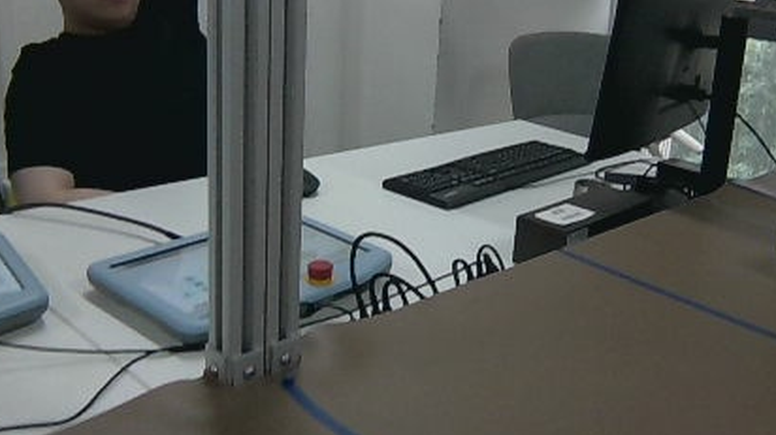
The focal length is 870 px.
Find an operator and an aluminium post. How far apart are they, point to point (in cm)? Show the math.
Operator: at (97, 81), depth ≈ 150.5 cm
Aluminium post: at (257, 44), depth ≈ 57.0 cm
Difference in the image plane ≈ 49.2 cm
Depth difference = 150.5 − 57.0 = 93.5 cm
Total distance = √(difference in the image plane² + depth difference²) = √(49.2² + 93.5²) = 105.7 cm
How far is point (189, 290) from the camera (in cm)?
95.2
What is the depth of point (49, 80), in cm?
147.2
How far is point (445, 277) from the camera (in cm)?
110.0
